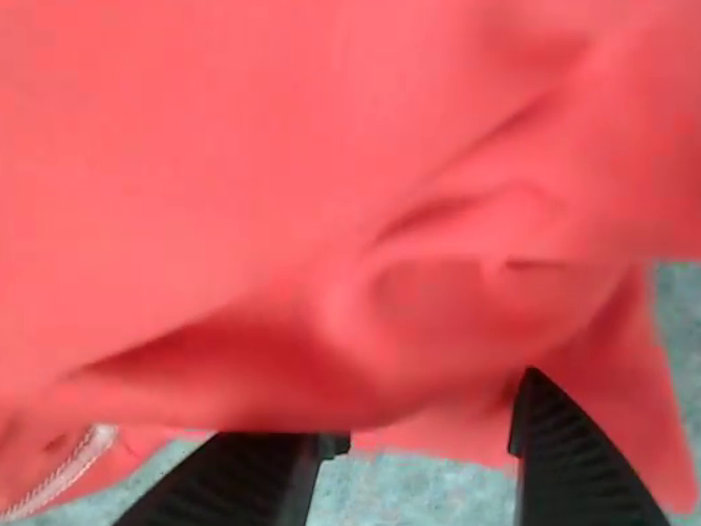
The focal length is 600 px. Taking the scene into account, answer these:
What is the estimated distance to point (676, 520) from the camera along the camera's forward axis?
16.2cm

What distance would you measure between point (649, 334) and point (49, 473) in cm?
15.4

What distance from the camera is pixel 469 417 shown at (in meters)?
0.14

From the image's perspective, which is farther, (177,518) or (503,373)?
(503,373)

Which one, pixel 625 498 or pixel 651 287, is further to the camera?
pixel 651 287

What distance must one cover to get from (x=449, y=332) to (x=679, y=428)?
0.06 m

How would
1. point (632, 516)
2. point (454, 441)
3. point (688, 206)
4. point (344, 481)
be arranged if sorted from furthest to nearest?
1. point (344, 481)
2. point (454, 441)
3. point (688, 206)
4. point (632, 516)

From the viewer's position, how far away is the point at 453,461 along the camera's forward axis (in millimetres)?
160

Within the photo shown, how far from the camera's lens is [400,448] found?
156 mm

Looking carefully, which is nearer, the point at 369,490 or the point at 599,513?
the point at 599,513

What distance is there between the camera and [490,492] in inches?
6.46

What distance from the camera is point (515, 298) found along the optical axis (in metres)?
0.12

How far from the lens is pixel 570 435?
0.10m

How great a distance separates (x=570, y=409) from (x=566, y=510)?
3.0cm

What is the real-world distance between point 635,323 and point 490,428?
0.04 metres

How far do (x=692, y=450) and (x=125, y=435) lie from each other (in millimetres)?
148

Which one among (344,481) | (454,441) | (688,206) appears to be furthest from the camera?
(344,481)

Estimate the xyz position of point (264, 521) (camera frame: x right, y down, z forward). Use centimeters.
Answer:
(-1.2, 3.7, 8.6)

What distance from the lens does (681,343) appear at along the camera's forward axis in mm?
135

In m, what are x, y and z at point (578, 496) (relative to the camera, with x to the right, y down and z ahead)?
(0.034, 0.035, 0.087)

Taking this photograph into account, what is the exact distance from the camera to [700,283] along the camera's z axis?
0.13m

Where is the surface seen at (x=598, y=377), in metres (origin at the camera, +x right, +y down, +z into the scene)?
(0.056, 0.026, 0.131)

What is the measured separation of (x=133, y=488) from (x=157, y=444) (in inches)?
0.80
